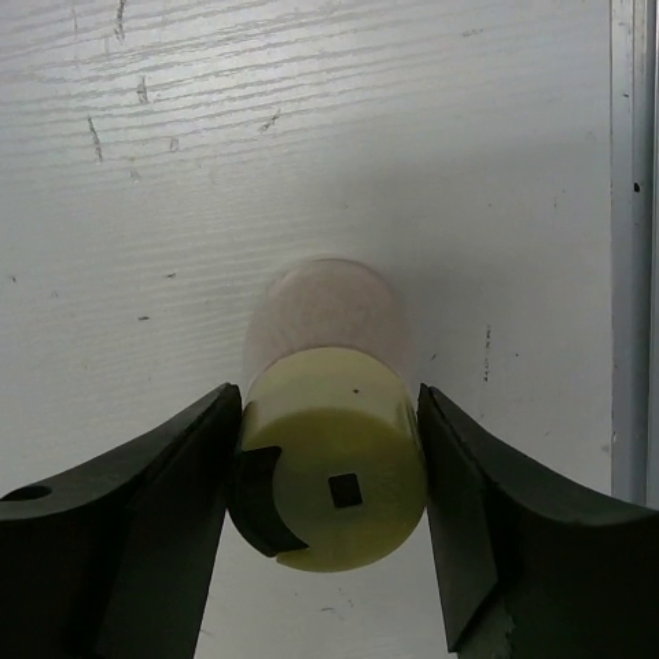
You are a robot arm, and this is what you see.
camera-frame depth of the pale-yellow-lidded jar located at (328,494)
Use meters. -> I'd estimate 0.123 m.
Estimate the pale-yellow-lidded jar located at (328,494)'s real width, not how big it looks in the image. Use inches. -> That'd be about 1.6 in.
